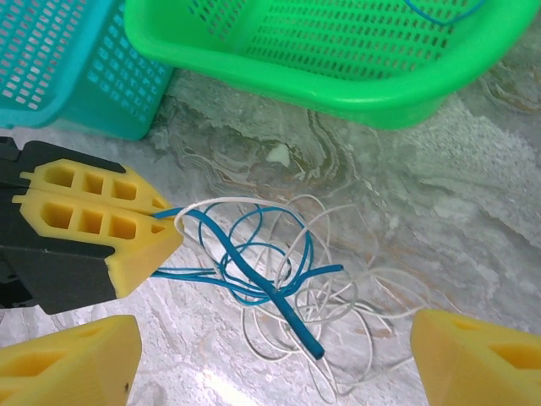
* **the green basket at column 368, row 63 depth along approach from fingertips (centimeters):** 21
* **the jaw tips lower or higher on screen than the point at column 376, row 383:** higher
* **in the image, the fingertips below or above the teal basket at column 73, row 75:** below
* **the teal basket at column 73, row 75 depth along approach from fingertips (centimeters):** 18
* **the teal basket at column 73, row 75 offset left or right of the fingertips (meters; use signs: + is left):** 0.14
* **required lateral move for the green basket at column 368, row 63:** right
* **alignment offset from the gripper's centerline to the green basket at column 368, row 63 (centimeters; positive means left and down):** -8, -6
